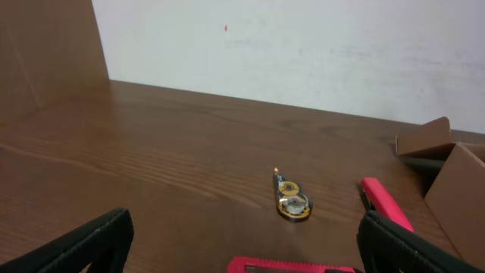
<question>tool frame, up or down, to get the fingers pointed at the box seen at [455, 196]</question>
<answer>down</answer>
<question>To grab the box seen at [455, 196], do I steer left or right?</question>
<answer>right</answer>
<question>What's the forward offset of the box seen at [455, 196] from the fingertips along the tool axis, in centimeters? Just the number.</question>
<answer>16.4</answer>
